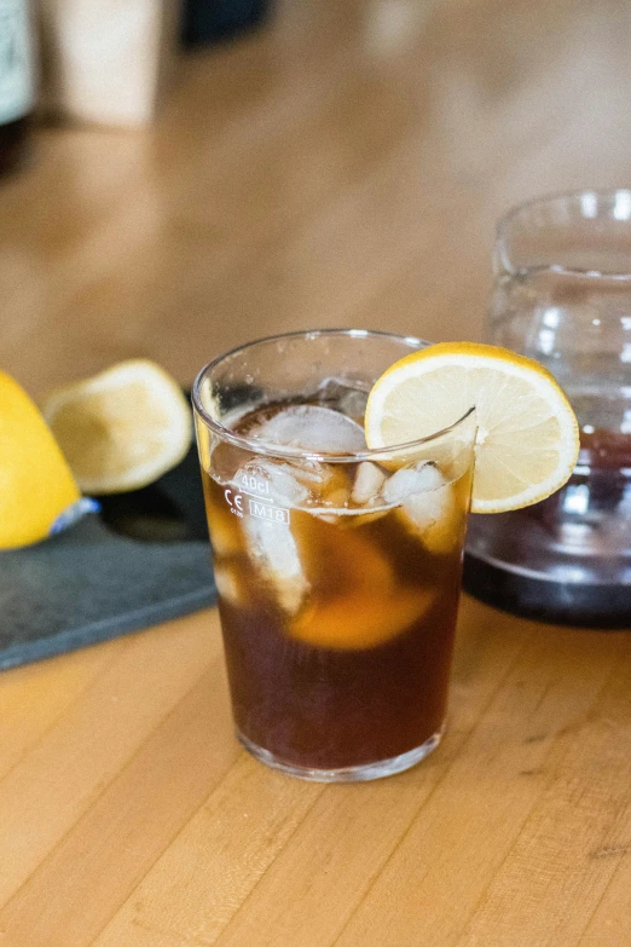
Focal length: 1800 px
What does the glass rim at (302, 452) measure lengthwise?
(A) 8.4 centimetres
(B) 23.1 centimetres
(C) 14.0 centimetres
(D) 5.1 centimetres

(A) 8.4 centimetres

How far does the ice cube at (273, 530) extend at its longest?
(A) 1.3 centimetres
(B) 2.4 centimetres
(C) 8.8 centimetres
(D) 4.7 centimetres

(D) 4.7 centimetres

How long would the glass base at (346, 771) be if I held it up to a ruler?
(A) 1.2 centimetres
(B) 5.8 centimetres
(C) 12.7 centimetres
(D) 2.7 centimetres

(B) 5.8 centimetres

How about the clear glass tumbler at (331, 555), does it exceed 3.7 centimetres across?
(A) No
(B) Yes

(B) Yes

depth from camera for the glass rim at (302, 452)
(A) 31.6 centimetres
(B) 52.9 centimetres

(B) 52.9 centimetres

